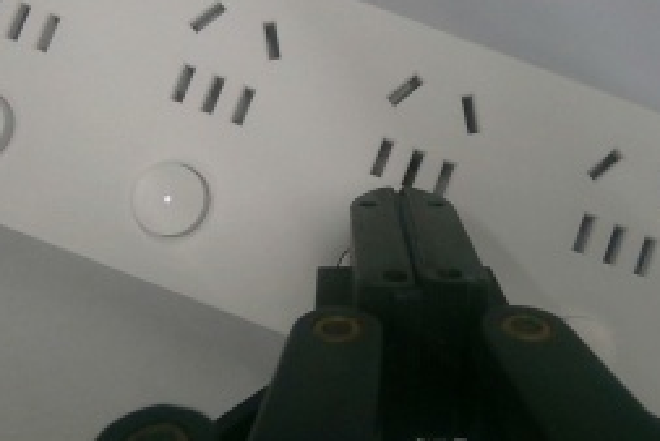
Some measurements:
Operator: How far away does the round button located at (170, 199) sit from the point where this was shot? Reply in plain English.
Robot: It's roughly 11.0 centimeters from the lens.
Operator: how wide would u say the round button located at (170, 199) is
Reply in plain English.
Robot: Just about 1.4 centimeters.
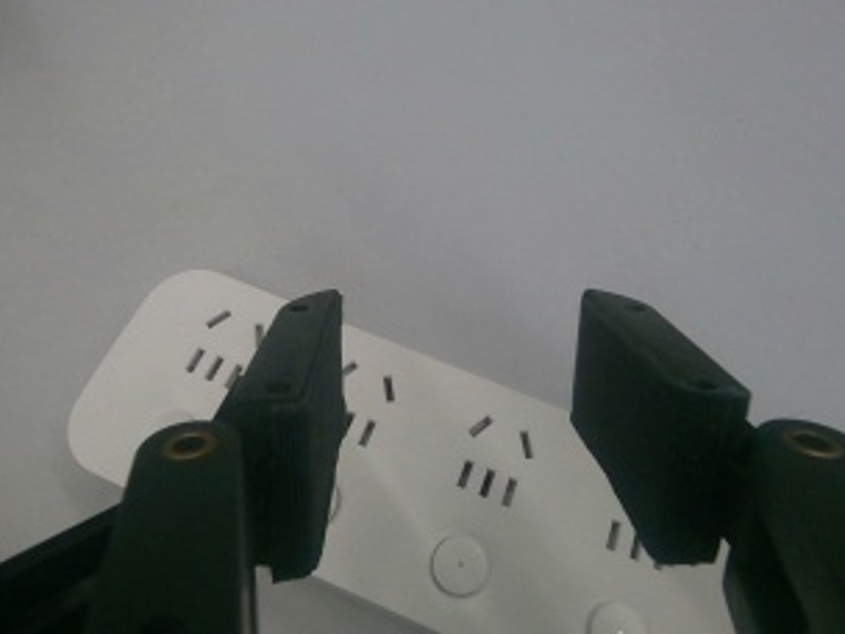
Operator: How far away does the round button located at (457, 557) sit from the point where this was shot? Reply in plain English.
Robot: It's roughly 15.6 centimeters from the lens.
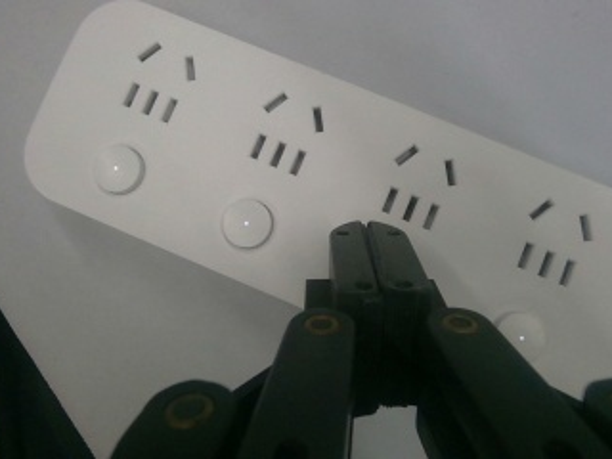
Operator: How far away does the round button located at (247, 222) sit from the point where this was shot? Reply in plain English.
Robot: It's roughly 12.2 centimeters from the lens.
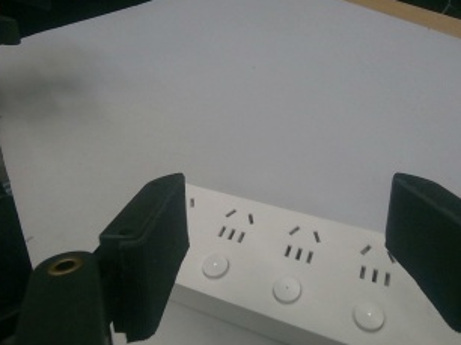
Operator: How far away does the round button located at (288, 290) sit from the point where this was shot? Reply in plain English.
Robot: It's roughly 17.2 centimeters from the lens.
